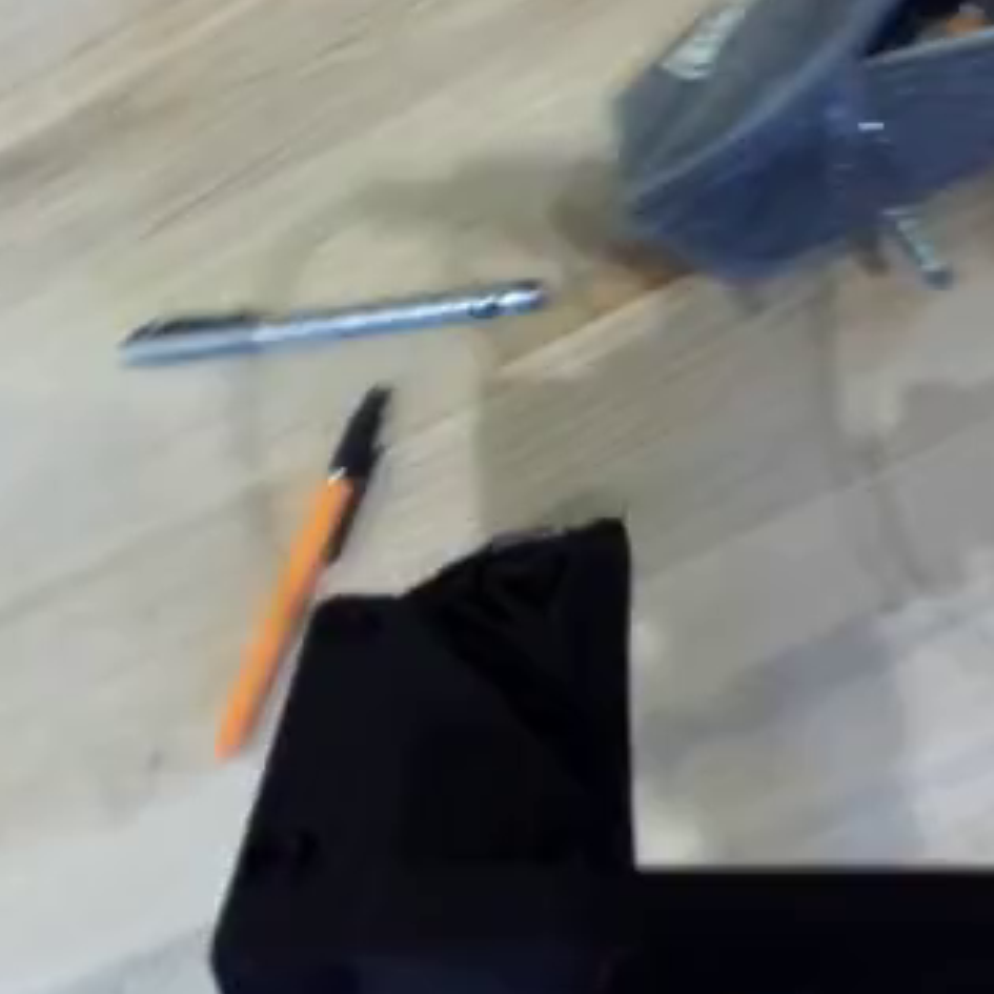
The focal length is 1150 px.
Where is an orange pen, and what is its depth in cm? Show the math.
Position in the image: (317, 547)
Opposite edges: (226, 755), (387, 388)
Size in pixels = √((387 − 226)² + (755 − 388)²) = 401 px
Actual size ≈ 14.3 cm
Depth = focal length × actual size / size in pixels = 1150 × 14.3 / 401 = 41.0 cm
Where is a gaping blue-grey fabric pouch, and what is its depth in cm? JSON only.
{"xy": [793, 124], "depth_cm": 31.0}
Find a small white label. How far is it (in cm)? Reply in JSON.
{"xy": [689, 61], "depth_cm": 35.1}
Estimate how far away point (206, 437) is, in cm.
40.0
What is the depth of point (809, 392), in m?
0.41
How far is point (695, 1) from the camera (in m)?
0.39
